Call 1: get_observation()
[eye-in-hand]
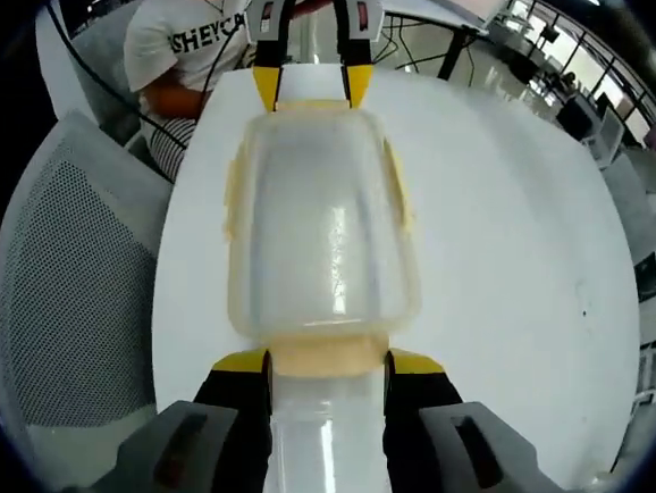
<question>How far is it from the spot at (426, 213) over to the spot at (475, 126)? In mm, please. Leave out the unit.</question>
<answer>245</answer>
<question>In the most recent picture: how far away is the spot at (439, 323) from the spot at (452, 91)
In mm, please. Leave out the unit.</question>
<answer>450</answer>
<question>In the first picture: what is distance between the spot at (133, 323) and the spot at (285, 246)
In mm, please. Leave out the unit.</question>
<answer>188</answer>
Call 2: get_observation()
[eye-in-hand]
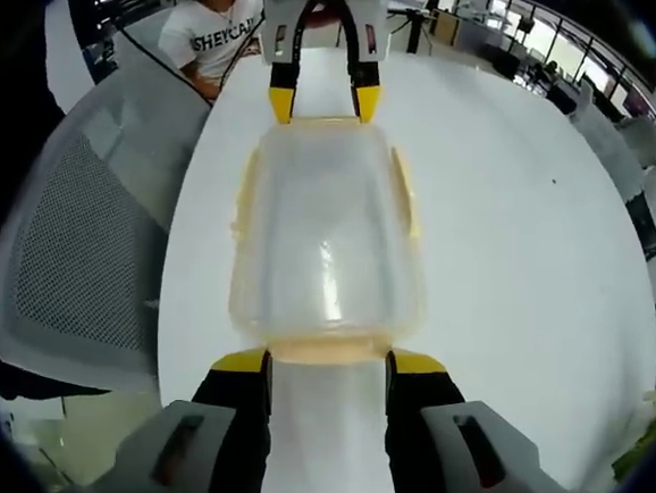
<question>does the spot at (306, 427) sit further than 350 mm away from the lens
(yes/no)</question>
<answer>no</answer>
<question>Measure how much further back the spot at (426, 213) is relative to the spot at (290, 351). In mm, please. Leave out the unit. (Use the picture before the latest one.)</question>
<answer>133</answer>
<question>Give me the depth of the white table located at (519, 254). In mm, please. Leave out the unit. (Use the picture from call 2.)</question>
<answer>221</answer>
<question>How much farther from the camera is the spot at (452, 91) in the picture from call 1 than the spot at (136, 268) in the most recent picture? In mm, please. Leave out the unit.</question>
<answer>172</answer>
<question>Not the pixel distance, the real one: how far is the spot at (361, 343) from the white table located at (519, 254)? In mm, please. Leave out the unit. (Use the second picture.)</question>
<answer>239</answer>
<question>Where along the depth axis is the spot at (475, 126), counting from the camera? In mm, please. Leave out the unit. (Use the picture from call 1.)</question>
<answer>329</answer>
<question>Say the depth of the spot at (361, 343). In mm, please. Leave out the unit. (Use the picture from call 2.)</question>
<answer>120</answer>
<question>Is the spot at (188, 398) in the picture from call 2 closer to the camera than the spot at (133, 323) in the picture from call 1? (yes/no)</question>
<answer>yes</answer>
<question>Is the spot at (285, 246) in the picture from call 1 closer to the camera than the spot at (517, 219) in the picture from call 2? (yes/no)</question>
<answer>yes</answer>
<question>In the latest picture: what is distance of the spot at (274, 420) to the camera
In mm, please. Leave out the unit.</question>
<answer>151</answer>
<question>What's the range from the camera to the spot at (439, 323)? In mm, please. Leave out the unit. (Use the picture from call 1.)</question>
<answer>206</answer>
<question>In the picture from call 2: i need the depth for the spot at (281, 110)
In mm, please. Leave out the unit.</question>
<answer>179</answer>
